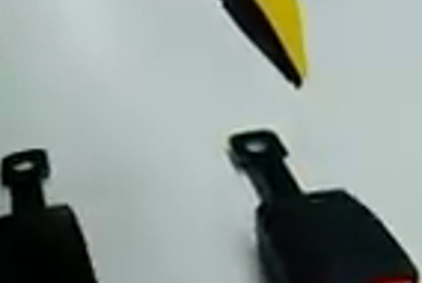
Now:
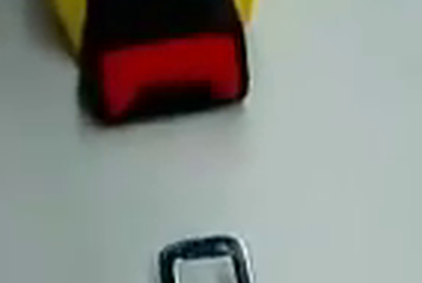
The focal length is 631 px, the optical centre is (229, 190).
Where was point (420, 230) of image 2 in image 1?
out of view
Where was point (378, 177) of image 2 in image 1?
out of view
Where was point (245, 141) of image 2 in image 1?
out of view
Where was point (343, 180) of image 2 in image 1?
out of view
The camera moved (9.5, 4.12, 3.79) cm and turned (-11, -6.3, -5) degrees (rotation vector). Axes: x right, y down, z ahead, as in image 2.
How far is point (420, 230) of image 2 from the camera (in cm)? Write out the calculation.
Match in image 1: out of view, so can't triangulate
Depth ≈ 17.2 cm
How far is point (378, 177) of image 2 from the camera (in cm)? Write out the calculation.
Match in image 1: out of view, so can't triangulate
Depth ≈ 18.7 cm
